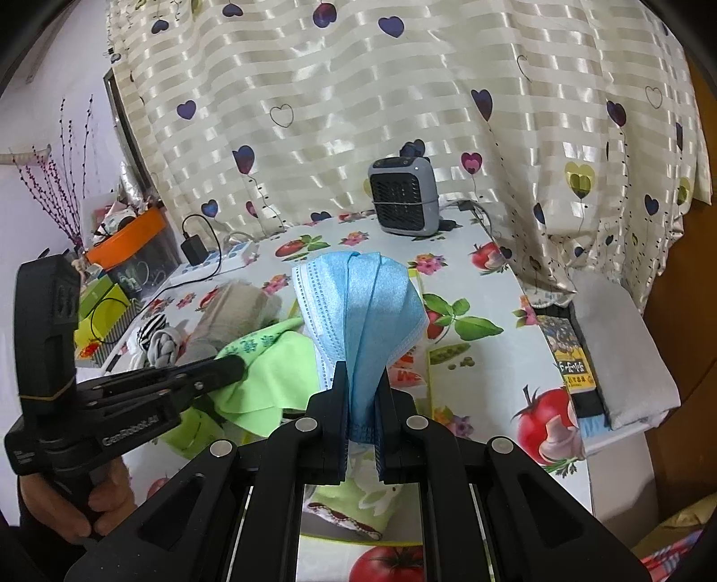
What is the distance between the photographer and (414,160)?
1.206 feet

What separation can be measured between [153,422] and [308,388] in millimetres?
94

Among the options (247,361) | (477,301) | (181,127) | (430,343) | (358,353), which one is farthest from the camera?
(181,127)

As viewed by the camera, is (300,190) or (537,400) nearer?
(537,400)

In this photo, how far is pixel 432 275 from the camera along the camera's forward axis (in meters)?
0.357

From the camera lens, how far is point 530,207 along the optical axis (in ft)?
1.325

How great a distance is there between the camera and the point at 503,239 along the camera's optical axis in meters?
0.567

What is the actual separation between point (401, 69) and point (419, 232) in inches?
12.74

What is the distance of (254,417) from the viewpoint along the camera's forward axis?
15.6cm

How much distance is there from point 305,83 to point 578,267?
78.5 centimetres

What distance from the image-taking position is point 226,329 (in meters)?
0.286

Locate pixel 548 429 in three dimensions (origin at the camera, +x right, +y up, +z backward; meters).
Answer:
(0.151, -0.101, -0.160)

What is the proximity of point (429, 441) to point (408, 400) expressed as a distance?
0.075 feet

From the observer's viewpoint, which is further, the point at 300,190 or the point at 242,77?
the point at 300,190

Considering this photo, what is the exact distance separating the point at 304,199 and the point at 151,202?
462 mm

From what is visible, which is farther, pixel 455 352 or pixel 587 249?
pixel 587 249

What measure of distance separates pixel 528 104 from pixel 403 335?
446 mm

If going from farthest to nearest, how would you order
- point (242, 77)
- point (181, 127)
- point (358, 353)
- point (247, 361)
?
1. point (181, 127)
2. point (242, 77)
3. point (247, 361)
4. point (358, 353)

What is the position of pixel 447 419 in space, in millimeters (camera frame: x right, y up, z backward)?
(74, -98, -203)

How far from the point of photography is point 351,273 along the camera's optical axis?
0.114 meters

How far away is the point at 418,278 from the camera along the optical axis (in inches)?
12.91

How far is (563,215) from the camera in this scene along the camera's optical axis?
0.411 metres

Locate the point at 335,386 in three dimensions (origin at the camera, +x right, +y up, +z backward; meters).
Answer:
(-0.008, -0.031, -0.095)
